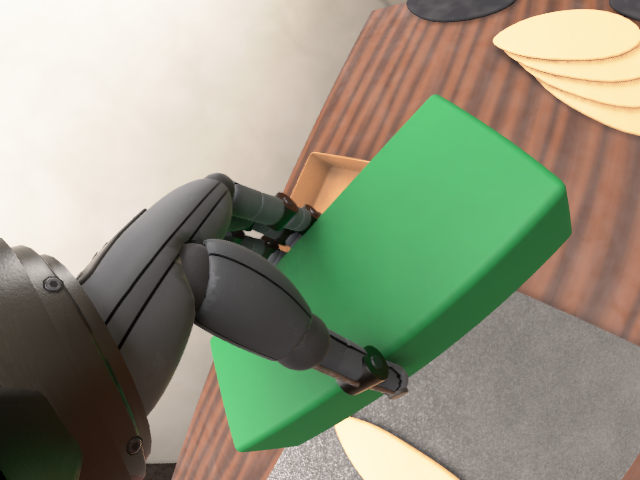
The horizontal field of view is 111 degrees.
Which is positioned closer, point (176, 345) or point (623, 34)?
point (176, 345)

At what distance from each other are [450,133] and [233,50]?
5.467 feet

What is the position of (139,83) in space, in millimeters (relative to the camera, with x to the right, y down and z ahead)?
(-818, -709, 1229)

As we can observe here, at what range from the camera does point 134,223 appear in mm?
80

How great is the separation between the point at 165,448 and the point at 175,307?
8.488 ft

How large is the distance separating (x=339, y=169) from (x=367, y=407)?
0.41 metres

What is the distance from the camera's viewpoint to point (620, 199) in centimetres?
25.6

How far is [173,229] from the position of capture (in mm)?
78

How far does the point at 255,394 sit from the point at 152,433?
2.33 metres

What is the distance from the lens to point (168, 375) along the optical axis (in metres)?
0.06

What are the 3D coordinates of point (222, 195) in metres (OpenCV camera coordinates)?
(-0.032, -0.015, 0.105)

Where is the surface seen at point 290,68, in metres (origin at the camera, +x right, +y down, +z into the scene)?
(-0.162, -0.944, 1.651)

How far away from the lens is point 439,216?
11.8 centimetres

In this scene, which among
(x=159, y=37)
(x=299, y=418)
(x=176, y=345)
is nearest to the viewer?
(x=176, y=345)

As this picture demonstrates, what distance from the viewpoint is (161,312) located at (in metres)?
0.06

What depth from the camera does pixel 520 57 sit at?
0.36m

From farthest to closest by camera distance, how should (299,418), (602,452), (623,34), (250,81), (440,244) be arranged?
(250,81) → (623,34) → (602,452) → (299,418) → (440,244)

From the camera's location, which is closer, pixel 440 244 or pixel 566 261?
pixel 440 244

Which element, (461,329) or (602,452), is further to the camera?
(602,452)

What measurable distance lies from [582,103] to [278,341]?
45.0 cm

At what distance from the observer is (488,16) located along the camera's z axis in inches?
17.25

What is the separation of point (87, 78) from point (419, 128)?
1.56 metres

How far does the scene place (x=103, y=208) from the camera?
130.6 cm
